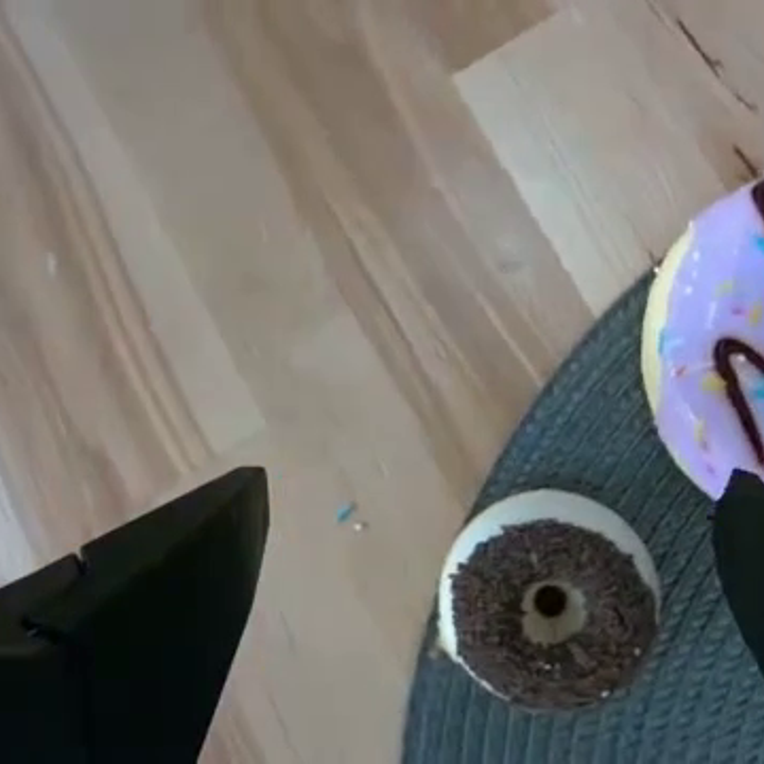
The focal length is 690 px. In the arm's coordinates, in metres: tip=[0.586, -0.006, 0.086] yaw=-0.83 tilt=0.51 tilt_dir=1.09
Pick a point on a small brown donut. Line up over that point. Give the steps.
Small brown donut: pixel (552, 608)
Spot straight below the gripper: (526, 498)
Offset right in the image ≈ 0.006 m
Offset up in the image ≈ -0.023 m
Image right, in the arm's axes = (cos(yaw), sin(yaw)) = (cos(-0.83), sin(-0.83)) = (0.675, -0.738)
Image up, in the arm's axes = (-sin(yaw), cos(yaw)) = (0.738, 0.675)
Move = offset right × image right + offset up × image up = 0.006 × (0.675, -0.738) + (-0.023) × (0.738, 0.675) = (-0.013, -0.020) m
New position = tip + move = (0.586, -0.006) + (-0.013, -0.020) = (0.573, -0.026) m
Distance to move = √((-0.013)² + (-0.020)²) = 0.024 m
Lined up to begin with (within 0.02 m)? 0.024 ≥ 0.02, so no
